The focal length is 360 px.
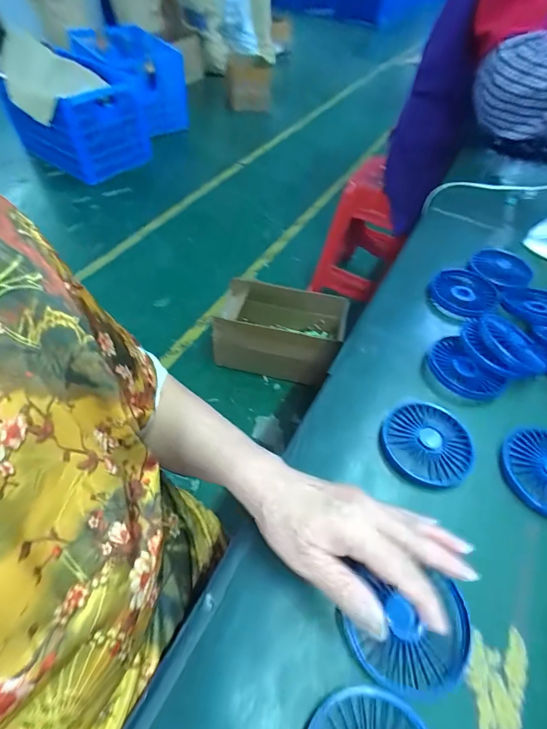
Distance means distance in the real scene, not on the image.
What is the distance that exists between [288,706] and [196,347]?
109.2cm

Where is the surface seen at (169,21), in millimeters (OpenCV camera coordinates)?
(-532, -1749, 1849)

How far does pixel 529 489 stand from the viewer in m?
0.334

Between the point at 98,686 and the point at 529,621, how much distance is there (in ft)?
1.051

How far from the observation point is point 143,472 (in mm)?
254

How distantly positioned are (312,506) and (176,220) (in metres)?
1.766

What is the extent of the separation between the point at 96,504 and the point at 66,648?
6.7 cm

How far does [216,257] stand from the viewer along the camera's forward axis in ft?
5.563

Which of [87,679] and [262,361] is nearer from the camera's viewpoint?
[87,679]

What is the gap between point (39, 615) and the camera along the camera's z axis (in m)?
0.174

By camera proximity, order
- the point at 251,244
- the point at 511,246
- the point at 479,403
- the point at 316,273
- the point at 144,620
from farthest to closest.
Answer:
the point at 251,244 > the point at 316,273 > the point at 511,246 > the point at 479,403 > the point at 144,620

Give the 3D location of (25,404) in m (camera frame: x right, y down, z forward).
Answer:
(-0.124, 0.020, 0.180)

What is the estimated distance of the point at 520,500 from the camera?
33.8 cm

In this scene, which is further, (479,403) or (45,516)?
(479,403)

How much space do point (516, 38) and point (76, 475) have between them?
993mm

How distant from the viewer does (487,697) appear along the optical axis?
24.9cm

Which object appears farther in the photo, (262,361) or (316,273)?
(316,273)

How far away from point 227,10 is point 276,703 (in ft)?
7.928

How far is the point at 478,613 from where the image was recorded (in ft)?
0.994

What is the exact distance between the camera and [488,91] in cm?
72.9

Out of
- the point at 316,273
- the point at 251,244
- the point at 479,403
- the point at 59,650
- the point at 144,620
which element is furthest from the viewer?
the point at 251,244

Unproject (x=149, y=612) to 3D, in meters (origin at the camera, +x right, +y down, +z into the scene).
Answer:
(-0.077, 0.154, 0.225)

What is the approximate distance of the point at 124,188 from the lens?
1764 mm
